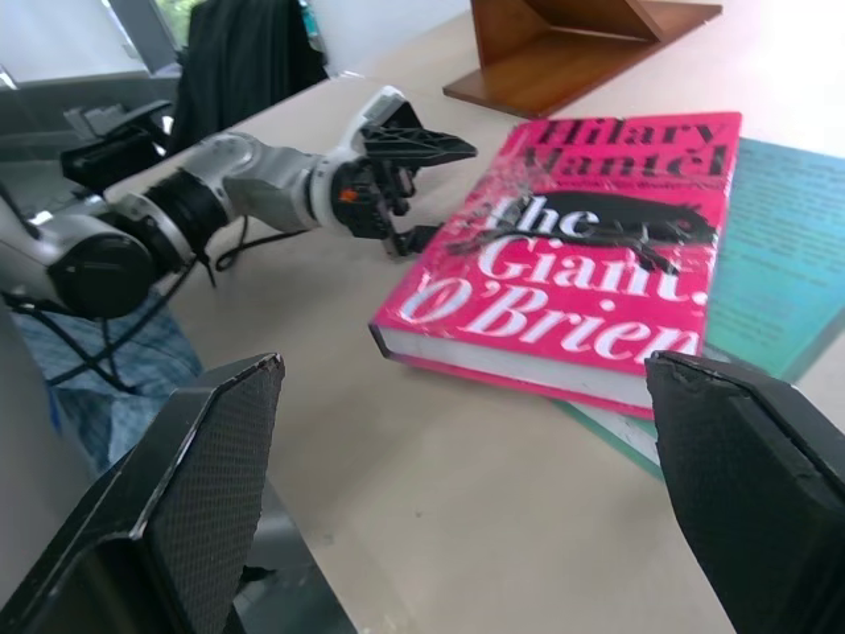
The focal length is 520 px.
Question: width check, the book at (571, 270) vs 7 inches: is it wider
Yes or no?
Answer: No

Question: How far is the book at (571, 270) from me, looking through this camera?
Answer: Approx. 10.0 inches

